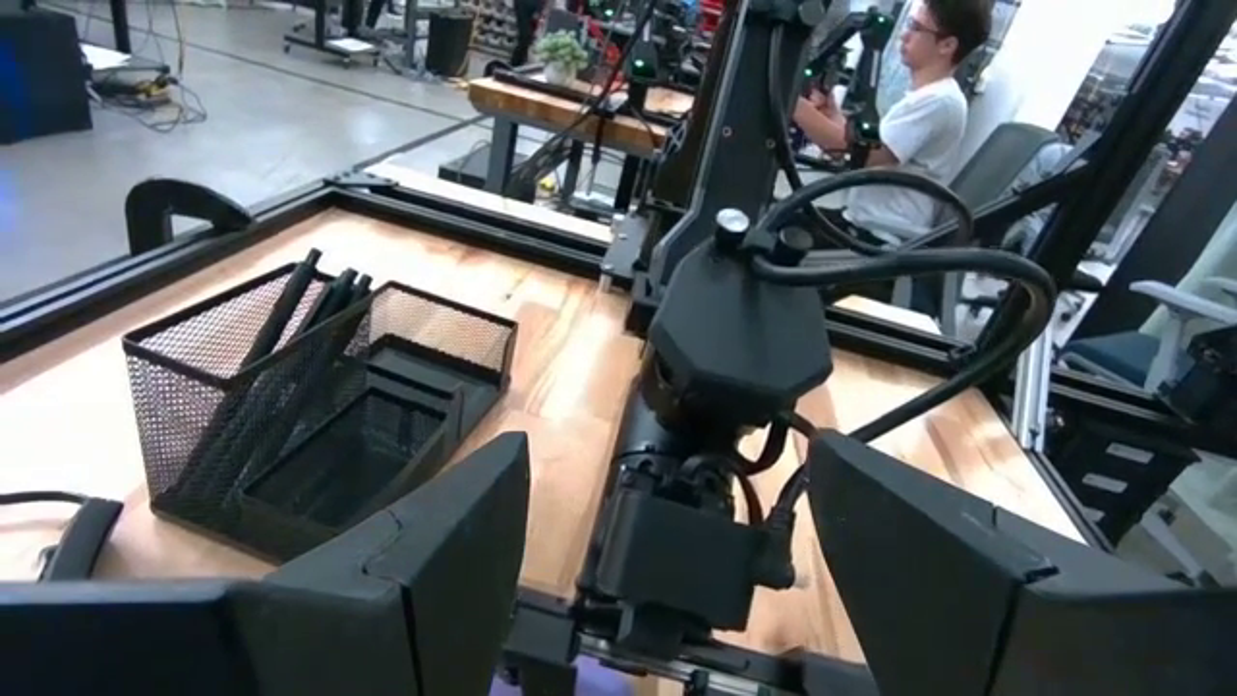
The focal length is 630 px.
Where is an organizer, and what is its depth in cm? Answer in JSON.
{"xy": [294, 441], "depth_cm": 32.7}
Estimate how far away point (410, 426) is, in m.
0.38
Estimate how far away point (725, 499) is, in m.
0.24
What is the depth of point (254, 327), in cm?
32.8
